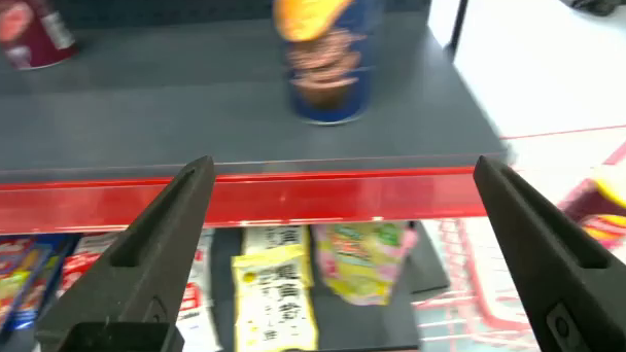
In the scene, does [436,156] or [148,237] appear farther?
[436,156]

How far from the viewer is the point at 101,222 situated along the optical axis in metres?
0.256

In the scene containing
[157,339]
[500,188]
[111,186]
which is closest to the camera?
[157,339]

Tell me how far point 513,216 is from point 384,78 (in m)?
0.231

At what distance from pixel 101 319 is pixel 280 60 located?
0.315 meters

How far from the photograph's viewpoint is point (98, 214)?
25.0 cm

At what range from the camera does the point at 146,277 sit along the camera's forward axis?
0.072 m

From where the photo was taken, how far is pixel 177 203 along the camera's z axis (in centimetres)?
9.4

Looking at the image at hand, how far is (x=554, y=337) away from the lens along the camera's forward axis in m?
0.077

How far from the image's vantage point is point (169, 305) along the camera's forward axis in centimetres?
8.4

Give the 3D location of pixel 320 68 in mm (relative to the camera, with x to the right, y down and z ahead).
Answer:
(5, -75, 234)

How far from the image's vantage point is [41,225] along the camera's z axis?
0.838 feet

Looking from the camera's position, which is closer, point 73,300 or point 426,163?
point 73,300

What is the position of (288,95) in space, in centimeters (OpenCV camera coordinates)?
(-2.0, -6.9, 28.8)

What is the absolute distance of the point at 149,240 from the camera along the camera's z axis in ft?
0.273

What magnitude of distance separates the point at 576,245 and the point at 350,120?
0.194 meters

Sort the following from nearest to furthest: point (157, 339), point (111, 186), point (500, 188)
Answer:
point (157, 339)
point (500, 188)
point (111, 186)

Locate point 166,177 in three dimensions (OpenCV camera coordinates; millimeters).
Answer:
(-102, 1, 234)

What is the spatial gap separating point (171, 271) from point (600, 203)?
0.415 m

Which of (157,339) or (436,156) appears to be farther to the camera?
(436,156)

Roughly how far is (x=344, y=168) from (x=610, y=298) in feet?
0.593

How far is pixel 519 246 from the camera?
0.091m

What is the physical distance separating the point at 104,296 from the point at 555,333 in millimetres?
98
